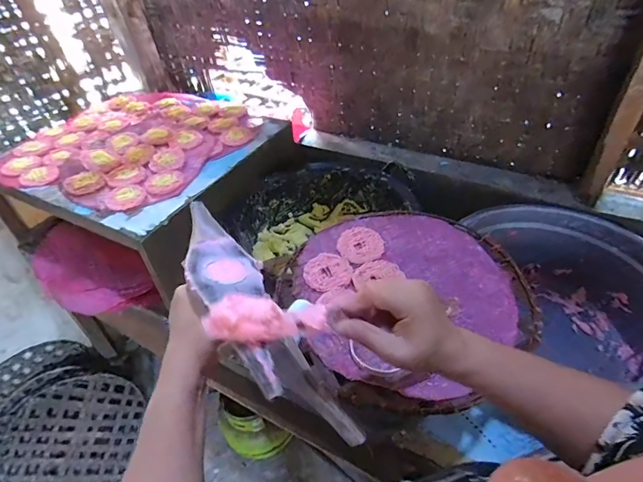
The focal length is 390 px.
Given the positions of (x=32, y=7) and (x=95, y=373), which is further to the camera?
(x=95, y=373)

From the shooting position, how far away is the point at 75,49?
126.2cm

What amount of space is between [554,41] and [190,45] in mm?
1109

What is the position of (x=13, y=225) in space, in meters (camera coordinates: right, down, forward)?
(-0.832, -0.042, 1.046)

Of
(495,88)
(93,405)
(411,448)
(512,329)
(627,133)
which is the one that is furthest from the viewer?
(93,405)

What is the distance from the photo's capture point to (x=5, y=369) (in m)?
1.215

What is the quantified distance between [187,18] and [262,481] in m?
1.535

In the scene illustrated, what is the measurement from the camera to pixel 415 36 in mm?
942

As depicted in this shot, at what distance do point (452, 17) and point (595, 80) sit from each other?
0.334 metres

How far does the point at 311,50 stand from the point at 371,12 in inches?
8.94

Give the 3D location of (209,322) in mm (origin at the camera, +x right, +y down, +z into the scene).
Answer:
(-82, 60, 284)

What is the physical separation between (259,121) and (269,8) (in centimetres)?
35.2

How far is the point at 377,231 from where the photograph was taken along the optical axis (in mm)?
705

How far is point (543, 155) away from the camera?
976 mm

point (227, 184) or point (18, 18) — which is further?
point (18, 18)

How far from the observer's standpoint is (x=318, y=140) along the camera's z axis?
1204 millimetres

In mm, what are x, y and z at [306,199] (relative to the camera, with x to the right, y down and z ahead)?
(-39, -111, 1027)

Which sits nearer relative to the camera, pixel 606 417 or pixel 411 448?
pixel 606 417

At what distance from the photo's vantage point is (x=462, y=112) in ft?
3.350

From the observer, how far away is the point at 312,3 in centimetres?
102.9

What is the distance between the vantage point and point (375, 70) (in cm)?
104.4

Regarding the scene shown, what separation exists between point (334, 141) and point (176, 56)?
70.0cm

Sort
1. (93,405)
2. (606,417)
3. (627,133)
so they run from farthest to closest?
1. (93,405)
2. (627,133)
3. (606,417)
